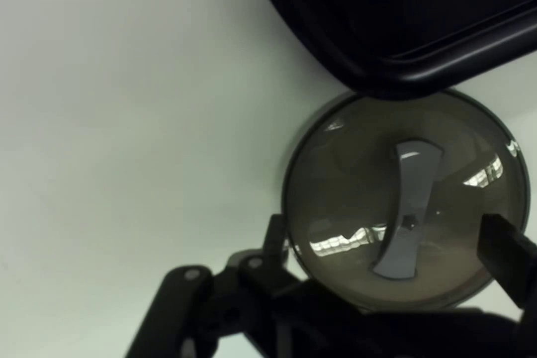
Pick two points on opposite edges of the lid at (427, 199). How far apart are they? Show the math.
Physical span ≈ 11.5 cm
Opposite edges: (282, 208), (529, 194)
Span in the image = √((529 - 282)² + (208 - 194)²) = 247 px
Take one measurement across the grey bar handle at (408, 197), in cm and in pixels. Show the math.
Physical span ≈ 6.9 cm
Opposite edges: (390, 278), (421, 140)
Span in the image = √((421 - 390)² + (278 - 140)²) = 141 px
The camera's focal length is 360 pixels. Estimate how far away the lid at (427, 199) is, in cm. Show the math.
Depth = focal length × physical span / span in the image = 360 × 11.5 / 247 = 16.8 cm
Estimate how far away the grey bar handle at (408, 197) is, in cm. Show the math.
Depth = focal length × physical span / span in the image = 360 × 6.9 / 141 = 17.6 cm
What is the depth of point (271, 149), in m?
0.17
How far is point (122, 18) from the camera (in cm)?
15.6
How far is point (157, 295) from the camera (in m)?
0.10
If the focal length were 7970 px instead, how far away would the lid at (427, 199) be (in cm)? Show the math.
Depth = focal length × physical span / span in the image = 7970 × 11.5 / 247 = 371.1 cm
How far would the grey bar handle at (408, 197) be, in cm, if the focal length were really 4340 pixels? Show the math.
Depth = focal length × physical span / span in the image = 4340 × 6.9 / 141 = 212.4 cm
